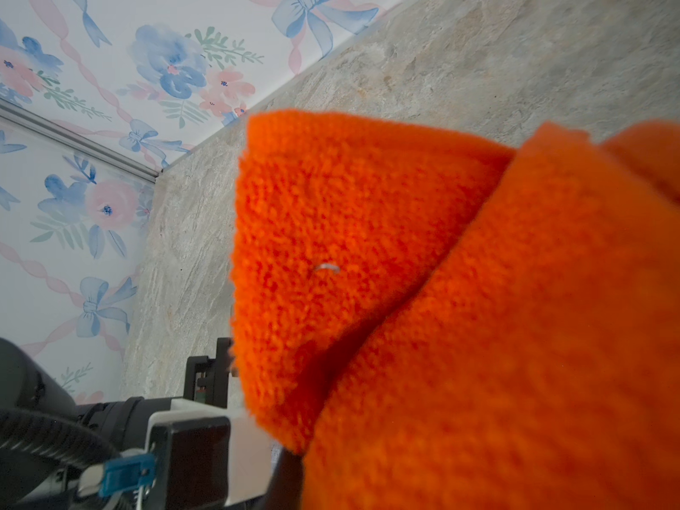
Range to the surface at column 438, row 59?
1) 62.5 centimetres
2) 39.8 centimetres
2

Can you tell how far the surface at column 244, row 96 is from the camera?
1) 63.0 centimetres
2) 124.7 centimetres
1

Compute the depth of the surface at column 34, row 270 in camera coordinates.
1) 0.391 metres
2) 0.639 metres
2

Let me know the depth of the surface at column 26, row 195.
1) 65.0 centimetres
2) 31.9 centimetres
1

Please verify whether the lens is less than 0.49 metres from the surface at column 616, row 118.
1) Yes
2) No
1

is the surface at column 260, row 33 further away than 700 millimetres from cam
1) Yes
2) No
2

